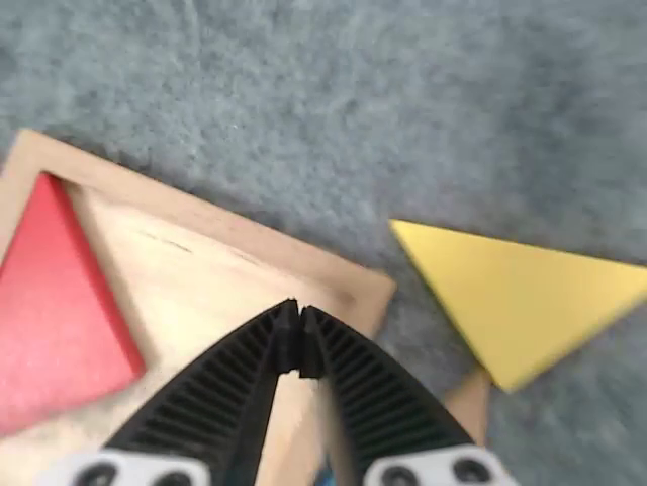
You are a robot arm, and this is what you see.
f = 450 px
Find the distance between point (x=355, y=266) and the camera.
148 millimeters

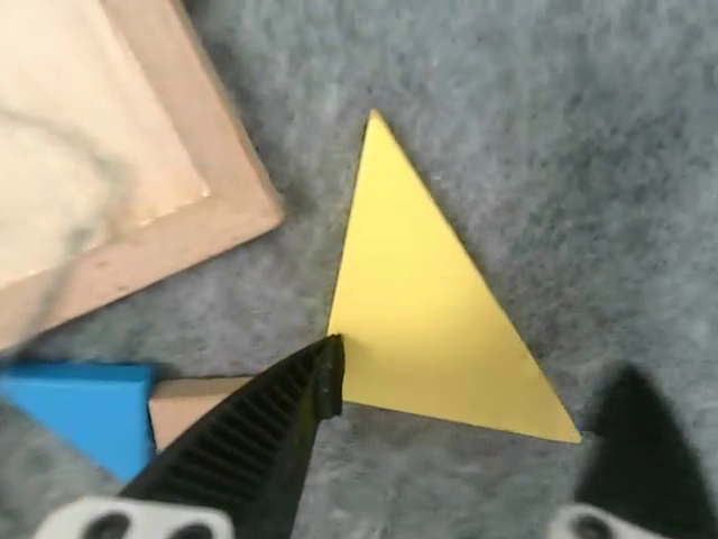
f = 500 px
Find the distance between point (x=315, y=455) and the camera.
131 millimeters

